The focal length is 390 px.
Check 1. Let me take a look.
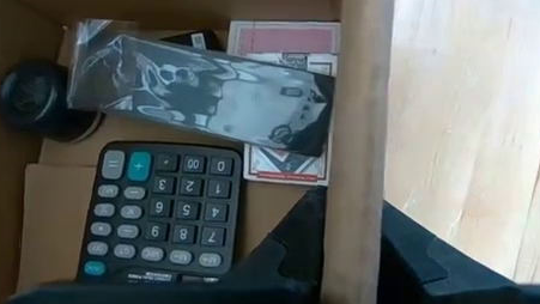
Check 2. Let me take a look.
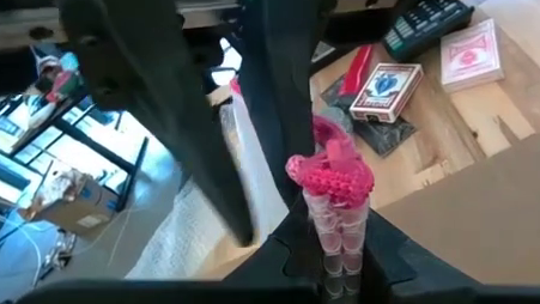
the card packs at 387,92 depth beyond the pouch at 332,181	415 millimeters.
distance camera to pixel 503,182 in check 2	360 millimeters.
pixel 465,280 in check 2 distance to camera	59 millimeters.
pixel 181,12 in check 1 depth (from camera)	247 millimeters.
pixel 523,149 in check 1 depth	277 millimeters.
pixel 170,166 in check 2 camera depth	2764 millimeters.
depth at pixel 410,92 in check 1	298 millimeters.
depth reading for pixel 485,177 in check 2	374 millimeters.
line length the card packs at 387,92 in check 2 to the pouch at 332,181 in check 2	447 millimeters.
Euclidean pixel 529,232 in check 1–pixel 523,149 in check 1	61 millimeters.
